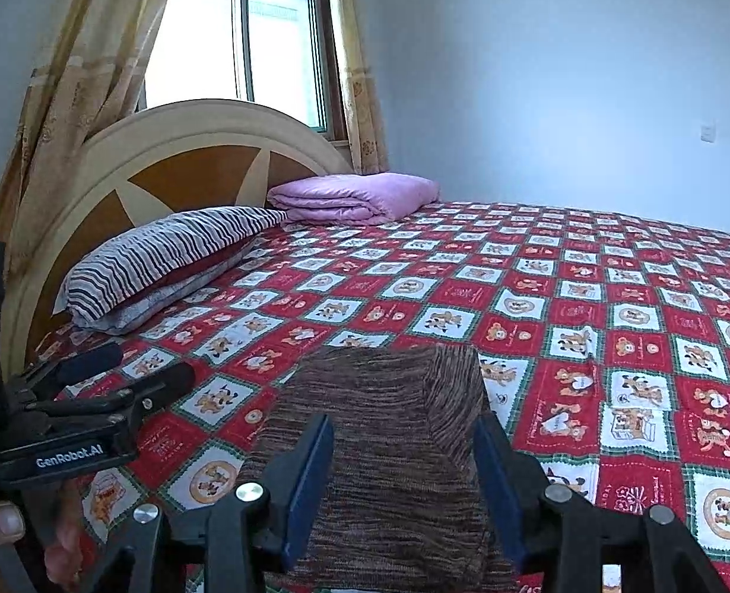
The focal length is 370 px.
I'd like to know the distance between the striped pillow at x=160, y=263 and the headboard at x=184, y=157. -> Estimated: 572mm.
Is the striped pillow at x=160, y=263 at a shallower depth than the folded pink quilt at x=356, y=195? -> Yes.
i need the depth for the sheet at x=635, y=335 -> 395mm from the camera.
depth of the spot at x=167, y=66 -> About 1086mm from the camera.
